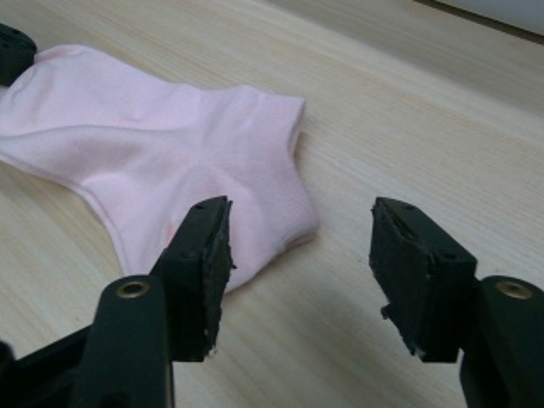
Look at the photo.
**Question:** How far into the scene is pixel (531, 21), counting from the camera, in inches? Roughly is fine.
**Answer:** Looks like 7 inches.

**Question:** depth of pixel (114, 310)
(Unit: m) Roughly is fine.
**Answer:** Its depth is about 0.06 metres.

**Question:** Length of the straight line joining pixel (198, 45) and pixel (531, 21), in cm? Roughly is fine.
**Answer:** Best guess: 16 centimetres.

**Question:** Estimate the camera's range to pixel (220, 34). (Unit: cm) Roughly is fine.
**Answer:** 21 centimetres, roughly.

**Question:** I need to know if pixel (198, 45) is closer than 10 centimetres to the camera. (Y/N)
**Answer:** N.

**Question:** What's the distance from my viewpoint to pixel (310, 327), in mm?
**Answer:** Close to 129 millimetres.

